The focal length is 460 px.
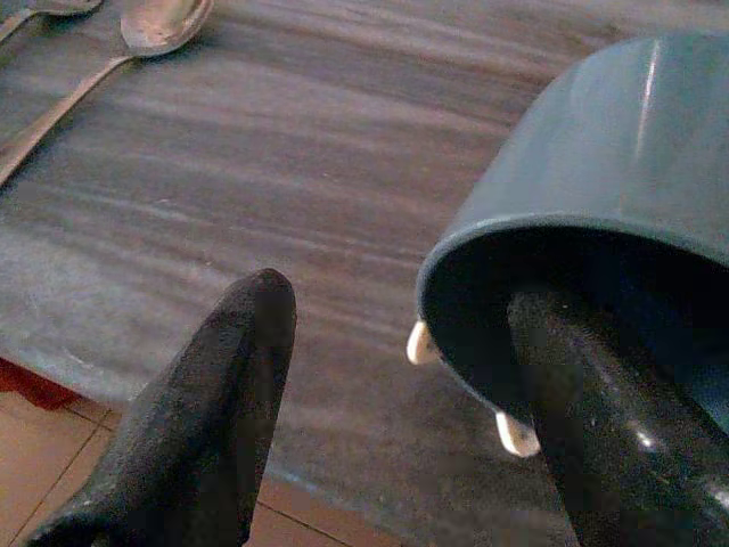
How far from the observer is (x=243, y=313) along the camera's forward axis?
2.96 inches

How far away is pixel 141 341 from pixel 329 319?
5.6cm

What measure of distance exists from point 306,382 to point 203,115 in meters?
0.125

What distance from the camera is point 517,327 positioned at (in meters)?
0.092

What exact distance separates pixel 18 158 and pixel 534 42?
0.250m

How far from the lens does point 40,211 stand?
6.28 inches

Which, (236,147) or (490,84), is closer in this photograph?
(236,147)

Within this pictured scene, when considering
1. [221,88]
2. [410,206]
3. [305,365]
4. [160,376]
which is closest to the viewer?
[160,376]

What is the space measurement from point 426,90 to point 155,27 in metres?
0.125

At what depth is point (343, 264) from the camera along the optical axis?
0.519 feet

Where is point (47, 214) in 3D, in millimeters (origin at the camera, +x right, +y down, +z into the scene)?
(-109, -18, 159)

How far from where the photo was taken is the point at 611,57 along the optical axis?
0.319 ft

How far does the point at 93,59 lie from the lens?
209mm

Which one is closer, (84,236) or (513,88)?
(84,236)

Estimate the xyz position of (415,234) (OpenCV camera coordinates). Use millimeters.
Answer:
(19, -12, 168)

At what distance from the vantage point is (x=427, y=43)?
239 mm

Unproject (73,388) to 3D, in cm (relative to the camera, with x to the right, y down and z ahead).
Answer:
(-8.4, 3.5, 13.3)

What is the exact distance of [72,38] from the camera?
0.216m

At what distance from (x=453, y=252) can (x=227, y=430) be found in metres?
0.055

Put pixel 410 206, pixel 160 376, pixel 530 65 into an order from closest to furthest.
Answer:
pixel 160 376, pixel 410 206, pixel 530 65

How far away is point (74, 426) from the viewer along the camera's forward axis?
2.488 feet

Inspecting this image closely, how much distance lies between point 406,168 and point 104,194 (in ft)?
0.374

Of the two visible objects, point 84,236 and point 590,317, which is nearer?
point 590,317
